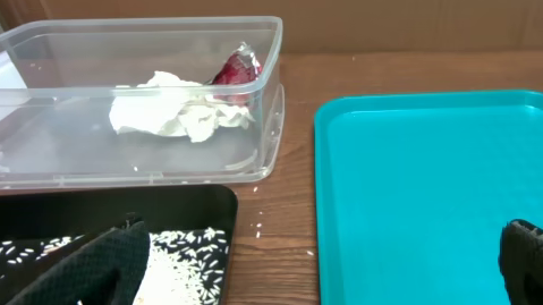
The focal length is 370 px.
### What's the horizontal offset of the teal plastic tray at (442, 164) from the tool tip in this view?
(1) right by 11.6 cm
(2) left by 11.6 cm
1

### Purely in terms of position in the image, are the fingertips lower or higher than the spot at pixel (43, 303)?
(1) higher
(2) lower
1

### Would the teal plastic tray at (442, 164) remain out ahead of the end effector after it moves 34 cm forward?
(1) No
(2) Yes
1

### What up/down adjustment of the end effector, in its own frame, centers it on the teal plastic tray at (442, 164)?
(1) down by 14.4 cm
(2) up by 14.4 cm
1

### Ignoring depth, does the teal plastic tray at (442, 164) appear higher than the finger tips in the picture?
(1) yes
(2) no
1

